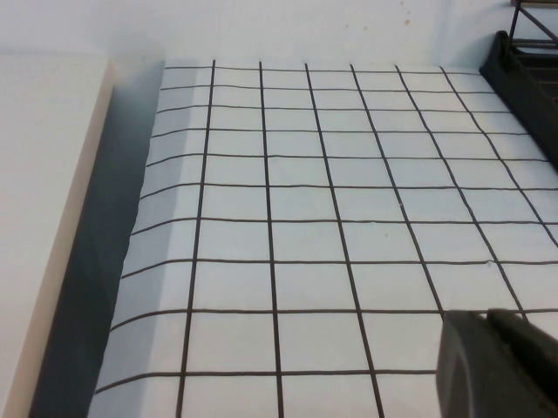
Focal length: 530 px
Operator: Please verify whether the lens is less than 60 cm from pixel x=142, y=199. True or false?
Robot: True
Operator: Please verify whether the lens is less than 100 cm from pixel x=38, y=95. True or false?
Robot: True
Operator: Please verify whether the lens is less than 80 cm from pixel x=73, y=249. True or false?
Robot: True
